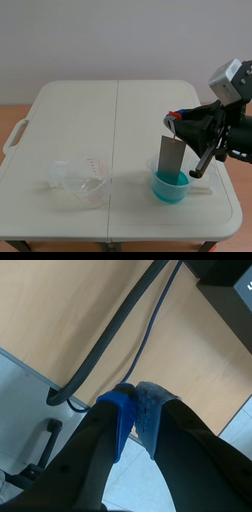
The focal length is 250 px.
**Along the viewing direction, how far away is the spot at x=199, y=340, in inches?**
That's 15.5 in.

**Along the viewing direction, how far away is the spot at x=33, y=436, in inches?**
That's 47.8 in.

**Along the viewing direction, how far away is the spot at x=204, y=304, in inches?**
That's 14.7 in.

